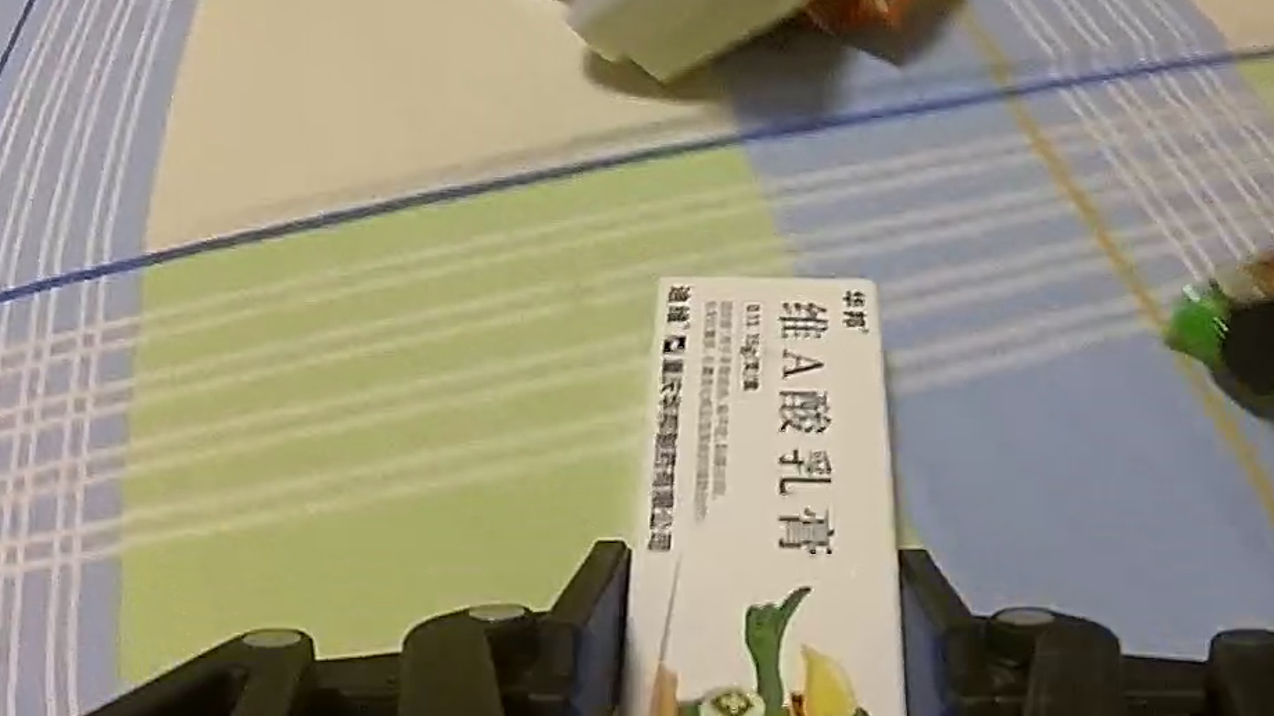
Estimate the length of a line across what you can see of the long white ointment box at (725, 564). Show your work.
Real span ≈ 3.7 cm
Opposite edges: (633, 563), (897, 567)
Apparent span = √((897 - 633)² + (567 - 563)²) = 264 px
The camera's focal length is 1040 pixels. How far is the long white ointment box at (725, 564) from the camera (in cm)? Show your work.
Distance from the camera = focal length × real span / apparent span = 1040 × 3.7 / 264 = 14.6 cm
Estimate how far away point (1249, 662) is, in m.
0.086
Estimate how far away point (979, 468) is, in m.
0.189
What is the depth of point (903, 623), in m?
0.136
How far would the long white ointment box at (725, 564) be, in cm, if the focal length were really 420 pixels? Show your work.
Distance from the camera = focal length × real span / apparent span = 420 × 3.7 / 264 = 5.9 cm
